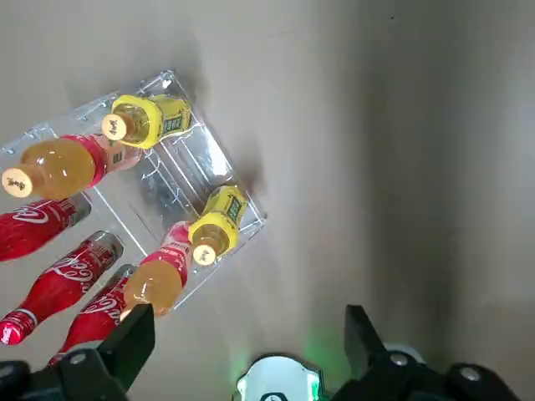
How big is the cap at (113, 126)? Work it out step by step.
True size ≈ 2.8 cm
Edge pixels: (101, 126), (127, 126)
Size in the image = 127 - 101 = 26 px
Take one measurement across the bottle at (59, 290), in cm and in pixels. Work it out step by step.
True size ≈ 5.0 cm
Edge pixels: (42, 273), (73, 304)
Size in the image = √((73 - 42)² + (304 - 273)²) = 44 px
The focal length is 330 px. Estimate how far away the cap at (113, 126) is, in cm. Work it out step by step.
Distance from the camera = focal length · true size / size in the image = 330 · 2.8 / 26 = 35.5 cm
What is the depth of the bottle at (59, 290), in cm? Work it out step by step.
Distance from the camera = focal length · true size / size in the image = 330 · 5.0 / 44 = 37.5 cm
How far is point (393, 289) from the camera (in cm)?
66.2
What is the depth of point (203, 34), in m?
0.520
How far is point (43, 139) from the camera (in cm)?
42.1
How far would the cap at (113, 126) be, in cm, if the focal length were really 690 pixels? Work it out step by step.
Distance from the camera = focal length · true size / size in the image = 690 · 2.8 / 26 = 74.3 cm
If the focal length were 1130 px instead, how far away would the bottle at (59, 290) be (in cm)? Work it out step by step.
Distance from the camera = focal length · true size / size in the image = 1130 · 5.0 / 44 = 128.4 cm
